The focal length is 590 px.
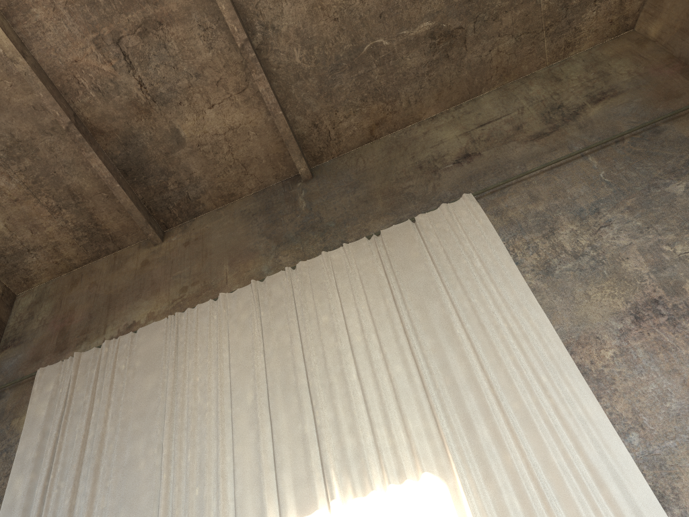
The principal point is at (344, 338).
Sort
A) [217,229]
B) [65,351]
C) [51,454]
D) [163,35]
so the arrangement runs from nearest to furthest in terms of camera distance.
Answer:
1. [51,454]
2. [163,35]
3. [65,351]
4. [217,229]

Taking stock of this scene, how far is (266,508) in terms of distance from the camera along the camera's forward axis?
21.7ft

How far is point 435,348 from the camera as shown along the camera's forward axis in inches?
287

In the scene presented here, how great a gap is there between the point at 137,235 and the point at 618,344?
29.8 ft

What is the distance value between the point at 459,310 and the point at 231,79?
19.1 feet

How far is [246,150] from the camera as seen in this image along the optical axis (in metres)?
10.9

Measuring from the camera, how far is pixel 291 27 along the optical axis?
957cm

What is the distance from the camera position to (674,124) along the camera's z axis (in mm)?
8585

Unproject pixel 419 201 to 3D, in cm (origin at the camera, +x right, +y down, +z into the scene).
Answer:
(121, -220, 953)

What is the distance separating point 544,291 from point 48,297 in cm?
941

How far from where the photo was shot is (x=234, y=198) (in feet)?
37.9

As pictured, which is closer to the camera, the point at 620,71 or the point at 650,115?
the point at 650,115

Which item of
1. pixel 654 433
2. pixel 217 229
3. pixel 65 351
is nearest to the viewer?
pixel 654 433

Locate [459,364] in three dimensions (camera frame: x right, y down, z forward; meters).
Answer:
(1.36, 0.31, 7.00)

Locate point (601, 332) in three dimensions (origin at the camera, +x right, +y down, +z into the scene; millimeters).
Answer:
(2945, -64, 6783)

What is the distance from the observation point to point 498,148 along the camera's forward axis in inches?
382

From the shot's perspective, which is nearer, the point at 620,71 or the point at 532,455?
the point at 532,455

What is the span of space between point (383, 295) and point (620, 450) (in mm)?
3664

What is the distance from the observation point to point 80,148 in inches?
393

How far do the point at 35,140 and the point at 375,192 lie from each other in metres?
5.89

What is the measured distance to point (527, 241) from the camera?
8117 mm

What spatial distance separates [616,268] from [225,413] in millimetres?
5307

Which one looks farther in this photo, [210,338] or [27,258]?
[27,258]
